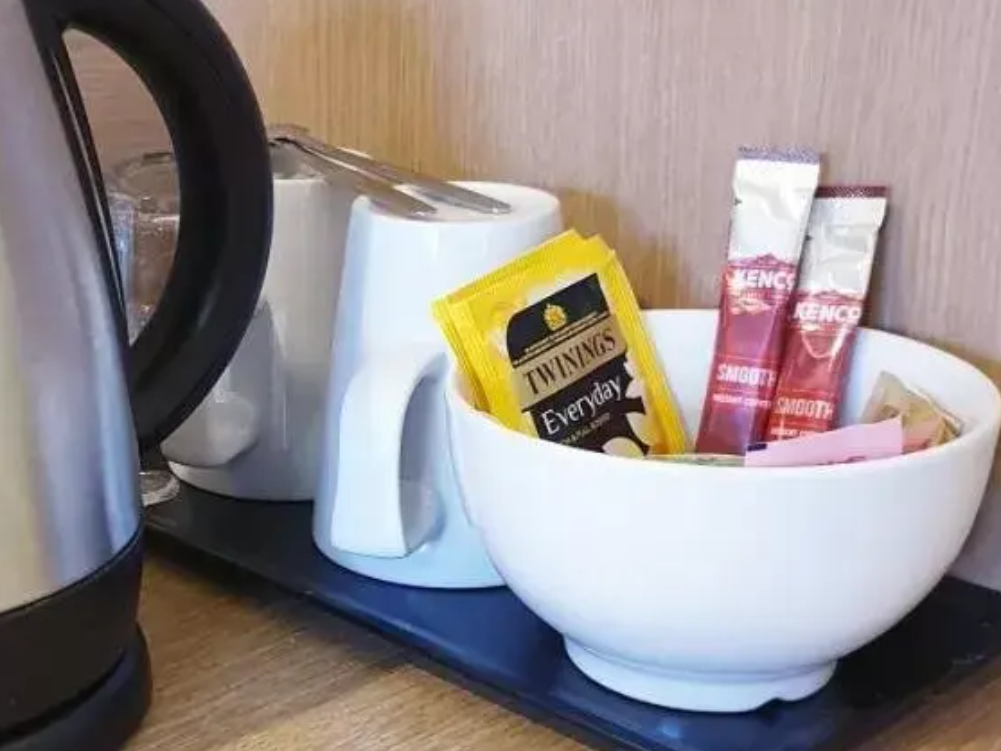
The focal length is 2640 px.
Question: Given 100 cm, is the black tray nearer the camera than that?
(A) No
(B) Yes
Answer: B

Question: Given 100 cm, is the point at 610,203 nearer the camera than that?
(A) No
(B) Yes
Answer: B

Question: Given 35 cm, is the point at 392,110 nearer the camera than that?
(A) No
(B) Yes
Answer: A

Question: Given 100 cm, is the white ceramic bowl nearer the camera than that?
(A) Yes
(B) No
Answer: A

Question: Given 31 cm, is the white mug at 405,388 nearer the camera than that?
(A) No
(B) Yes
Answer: A

